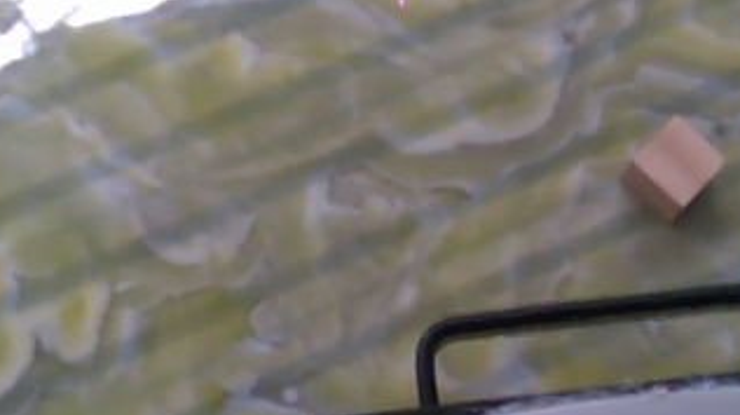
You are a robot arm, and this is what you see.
Q1. 0.9 in wide hole, the block @ column 677, row 165 pass or not
A1. nope

